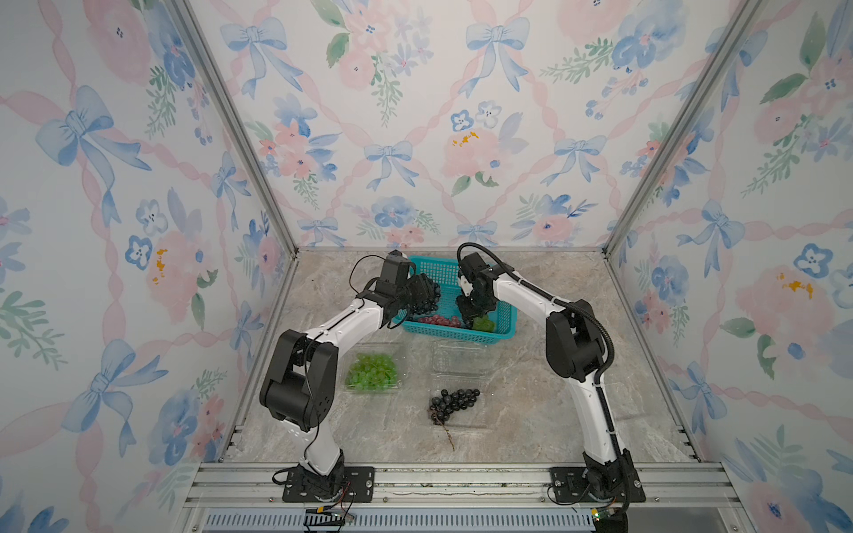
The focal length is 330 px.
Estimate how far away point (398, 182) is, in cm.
105.4
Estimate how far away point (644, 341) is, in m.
1.049
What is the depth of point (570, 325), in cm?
65.2
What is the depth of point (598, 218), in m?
1.160
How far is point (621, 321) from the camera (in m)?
1.042
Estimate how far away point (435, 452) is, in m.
0.805
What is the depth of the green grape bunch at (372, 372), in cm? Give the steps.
True size ≈ 9.7 cm
Edges: (372, 352), (372, 391)
Size in the image = 391 − 352 = 39 px
Distance from the camera = focal length × true size ÷ size in the image = 330 × 9.7 ÷ 39 = 82.1 cm
